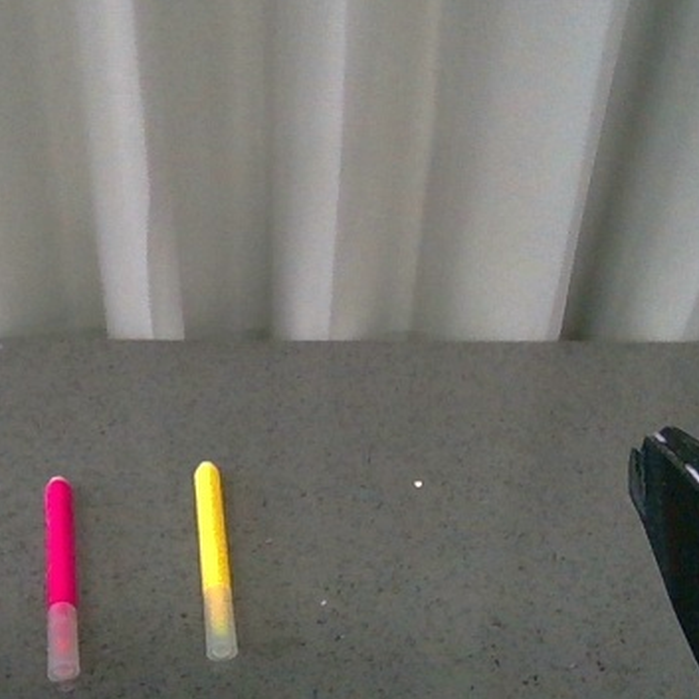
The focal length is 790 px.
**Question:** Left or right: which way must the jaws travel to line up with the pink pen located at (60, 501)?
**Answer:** Left.

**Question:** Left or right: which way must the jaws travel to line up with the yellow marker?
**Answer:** Left.

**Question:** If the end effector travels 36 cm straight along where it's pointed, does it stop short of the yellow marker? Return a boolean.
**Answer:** False

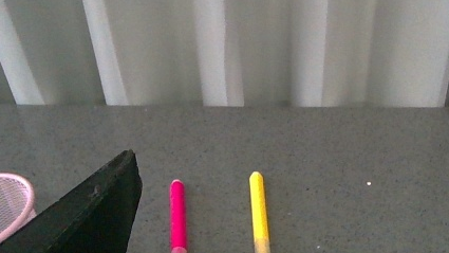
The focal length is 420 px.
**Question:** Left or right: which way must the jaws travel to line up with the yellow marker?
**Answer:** Left.

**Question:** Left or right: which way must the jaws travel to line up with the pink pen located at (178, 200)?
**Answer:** Left.

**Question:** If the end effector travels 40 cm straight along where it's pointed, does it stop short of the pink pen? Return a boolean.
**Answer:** False

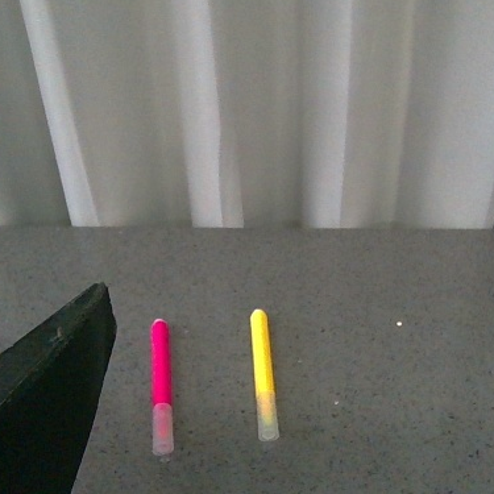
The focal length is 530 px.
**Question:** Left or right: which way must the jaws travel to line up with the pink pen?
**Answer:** Left.

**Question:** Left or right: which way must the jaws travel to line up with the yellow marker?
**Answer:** Left.

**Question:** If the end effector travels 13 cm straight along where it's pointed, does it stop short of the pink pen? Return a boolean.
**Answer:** True

